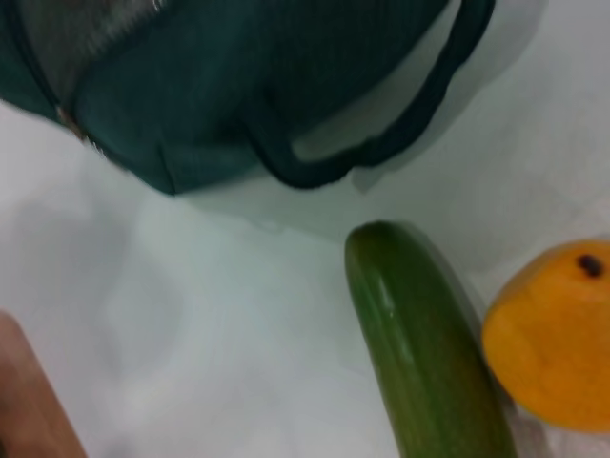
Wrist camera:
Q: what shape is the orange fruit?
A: Roughly round
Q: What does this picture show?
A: A close view of a white surface with a cucumber, an orange-coloured fruit and part of a dark green fabric item with a handle.
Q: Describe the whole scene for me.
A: A dark green fabric item with a looped handle, probably a bag, sits at the top of a white surface. Below it on the right are a green cucumber and a round orange fruit with a dark stem spot, both cut off by the frame. Something brownish pokes in at the lower left edge, and the image is a bit blurry.
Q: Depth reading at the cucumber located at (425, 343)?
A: roughly 10.0 inches
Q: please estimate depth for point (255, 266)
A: roughly 13.6 inches
